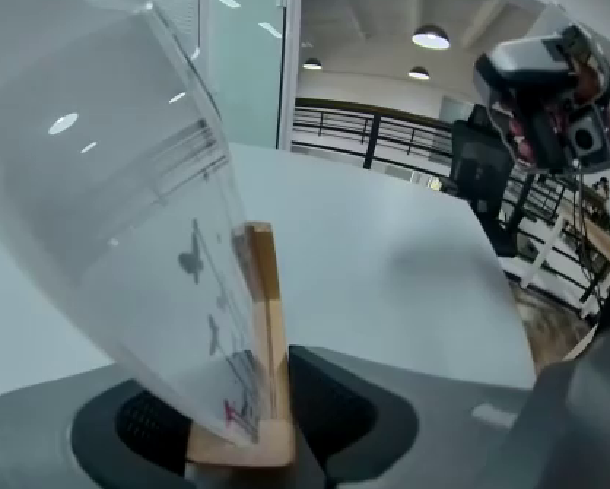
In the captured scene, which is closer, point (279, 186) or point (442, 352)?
point (442, 352)

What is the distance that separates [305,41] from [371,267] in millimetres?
6001

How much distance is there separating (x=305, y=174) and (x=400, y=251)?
265 mm

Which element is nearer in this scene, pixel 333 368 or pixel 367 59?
pixel 333 368

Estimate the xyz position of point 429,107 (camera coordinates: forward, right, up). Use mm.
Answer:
(4287, 2870, 2926)

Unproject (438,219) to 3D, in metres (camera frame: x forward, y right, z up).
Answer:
(0.350, 0.219, 0.039)

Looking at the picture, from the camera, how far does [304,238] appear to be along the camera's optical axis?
0.793ft

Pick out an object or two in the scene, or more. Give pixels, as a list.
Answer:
- clear sheet (78,162)

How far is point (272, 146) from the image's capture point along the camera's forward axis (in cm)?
185.6

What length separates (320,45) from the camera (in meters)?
4.103

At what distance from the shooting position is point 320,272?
0.200 metres

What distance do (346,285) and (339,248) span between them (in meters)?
0.054

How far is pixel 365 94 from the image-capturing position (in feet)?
15.575

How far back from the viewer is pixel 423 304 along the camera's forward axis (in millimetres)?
187

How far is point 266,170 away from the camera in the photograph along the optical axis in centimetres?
44.1

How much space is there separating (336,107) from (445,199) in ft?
5.762

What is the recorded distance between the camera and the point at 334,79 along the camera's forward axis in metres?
4.614

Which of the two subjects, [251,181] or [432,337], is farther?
[251,181]
